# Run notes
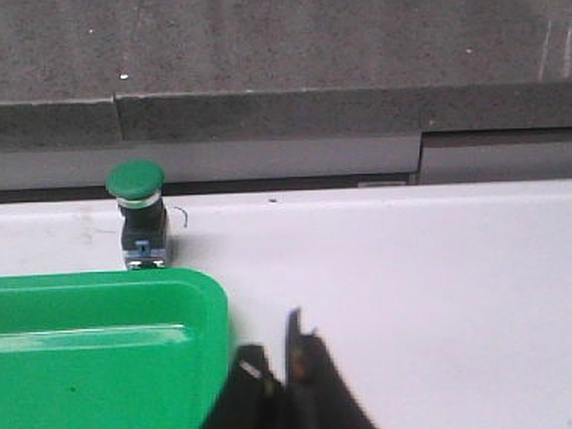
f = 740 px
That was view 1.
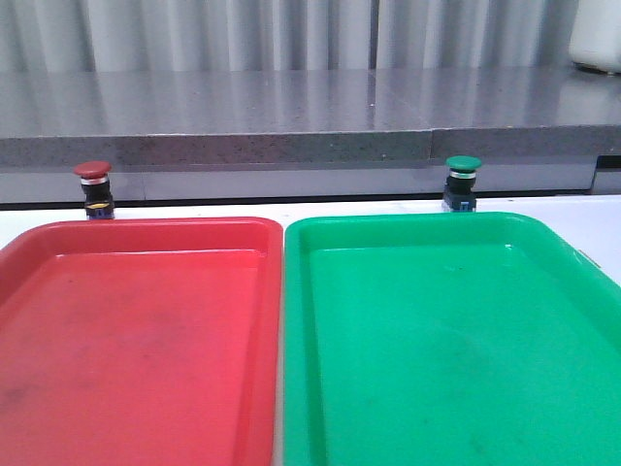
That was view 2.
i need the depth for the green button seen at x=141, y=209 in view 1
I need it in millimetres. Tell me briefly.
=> About 488 mm.
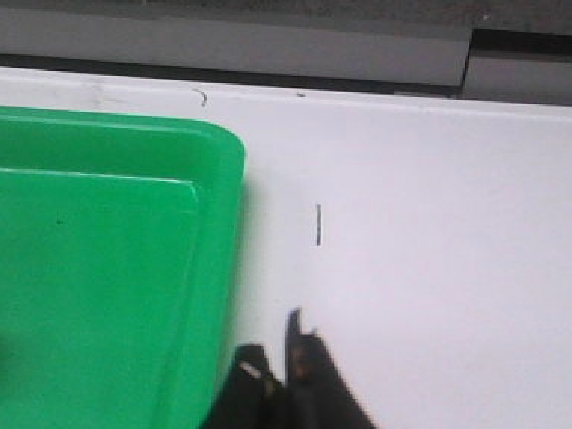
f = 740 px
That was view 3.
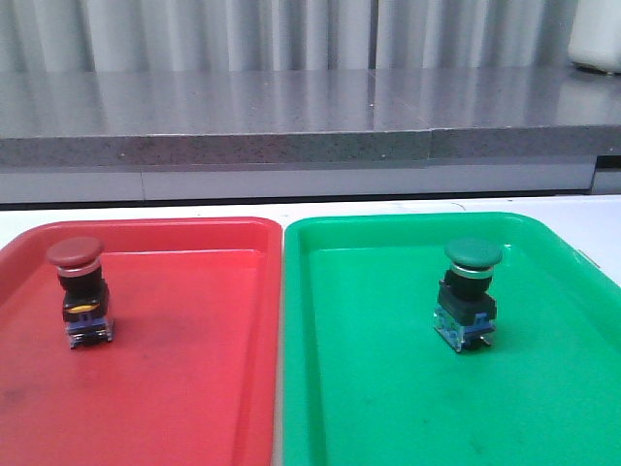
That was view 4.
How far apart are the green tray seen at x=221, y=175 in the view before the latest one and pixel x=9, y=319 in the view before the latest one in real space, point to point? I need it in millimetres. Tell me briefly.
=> Estimated: 124 mm.
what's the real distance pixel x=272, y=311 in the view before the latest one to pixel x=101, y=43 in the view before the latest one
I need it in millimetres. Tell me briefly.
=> roughly 281 mm
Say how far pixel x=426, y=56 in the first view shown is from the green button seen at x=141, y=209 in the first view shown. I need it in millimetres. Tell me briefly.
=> roughly 245 mm
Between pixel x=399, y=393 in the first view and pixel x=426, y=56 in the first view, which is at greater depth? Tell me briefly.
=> Pixel x=426, y=56 in the first view is the more distant one.
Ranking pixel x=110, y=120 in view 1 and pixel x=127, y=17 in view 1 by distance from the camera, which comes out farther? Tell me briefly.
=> Pixel x=127, y=17 in view 1 lies farther out.
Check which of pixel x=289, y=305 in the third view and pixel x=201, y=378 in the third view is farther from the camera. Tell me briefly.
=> It's pixel x=289, y=305 in the third view.
